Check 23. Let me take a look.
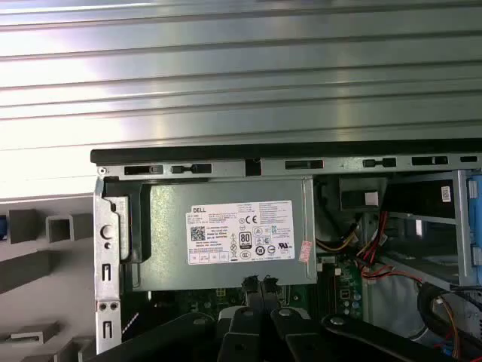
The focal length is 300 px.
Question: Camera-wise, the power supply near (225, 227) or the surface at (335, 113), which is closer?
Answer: power supply near (225, 227)

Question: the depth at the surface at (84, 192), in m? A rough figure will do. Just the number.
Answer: 0.37

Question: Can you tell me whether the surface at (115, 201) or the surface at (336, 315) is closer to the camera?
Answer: surface at (336, 315)

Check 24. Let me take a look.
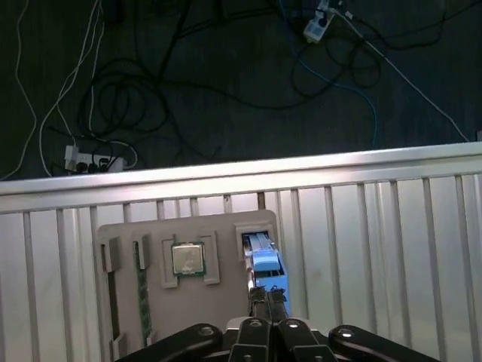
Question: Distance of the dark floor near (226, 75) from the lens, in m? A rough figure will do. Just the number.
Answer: 1.16

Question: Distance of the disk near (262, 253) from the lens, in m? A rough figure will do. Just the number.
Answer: 0.20

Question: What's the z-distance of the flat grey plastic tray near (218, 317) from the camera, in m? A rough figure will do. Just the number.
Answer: 0.34

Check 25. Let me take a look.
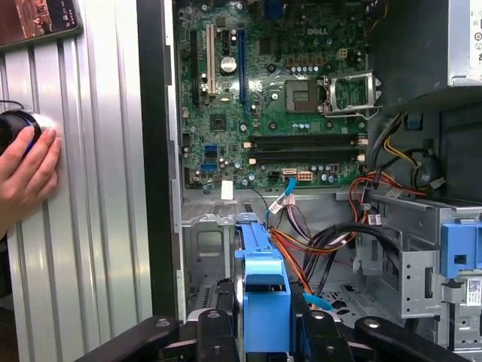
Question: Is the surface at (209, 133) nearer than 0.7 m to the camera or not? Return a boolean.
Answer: true

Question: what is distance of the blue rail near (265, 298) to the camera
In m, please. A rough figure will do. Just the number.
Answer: 0.13

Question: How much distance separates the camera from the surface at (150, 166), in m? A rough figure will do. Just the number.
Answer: 0.24

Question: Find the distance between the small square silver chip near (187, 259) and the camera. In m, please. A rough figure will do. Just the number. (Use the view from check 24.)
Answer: 0.33

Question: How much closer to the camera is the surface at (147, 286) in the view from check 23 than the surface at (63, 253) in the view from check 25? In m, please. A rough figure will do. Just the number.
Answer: 0.21

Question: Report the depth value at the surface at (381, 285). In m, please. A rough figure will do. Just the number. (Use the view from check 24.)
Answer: 0.35

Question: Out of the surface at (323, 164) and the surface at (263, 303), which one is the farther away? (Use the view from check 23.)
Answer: surface at (323, 164)

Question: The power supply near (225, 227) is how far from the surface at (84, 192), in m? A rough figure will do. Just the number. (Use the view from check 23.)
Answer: 0.24

